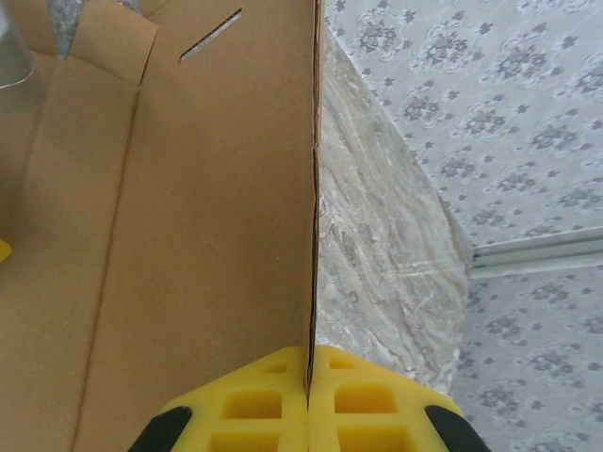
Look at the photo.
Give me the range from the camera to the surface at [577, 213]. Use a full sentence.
In this image, the depth of the surface at [577, 213] is roughly 545 millimeters.
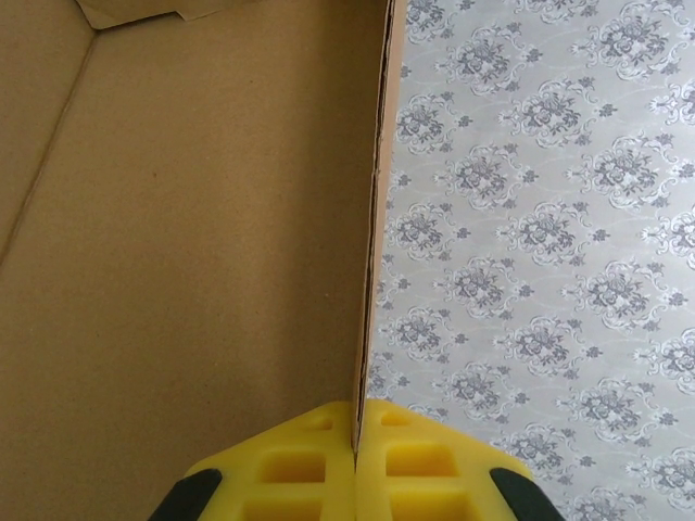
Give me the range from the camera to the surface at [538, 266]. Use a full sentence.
In this image, the depth of the surface at [538, 266] is roughly 429 millimeters.
